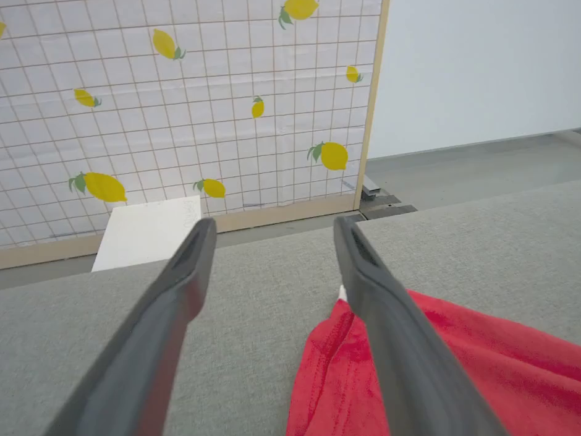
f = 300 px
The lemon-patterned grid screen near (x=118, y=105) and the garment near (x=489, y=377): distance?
About 67.7 centimetres.
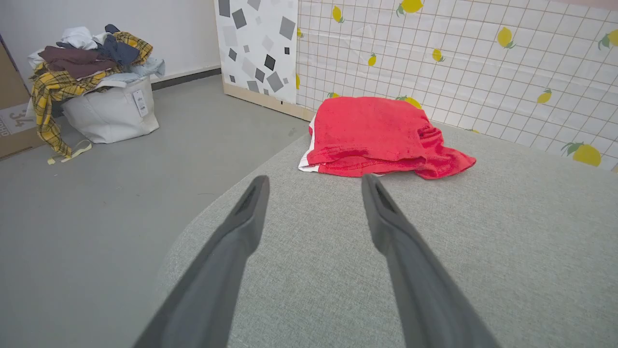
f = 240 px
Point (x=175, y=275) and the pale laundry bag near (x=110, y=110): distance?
About 101.5 centimetres.
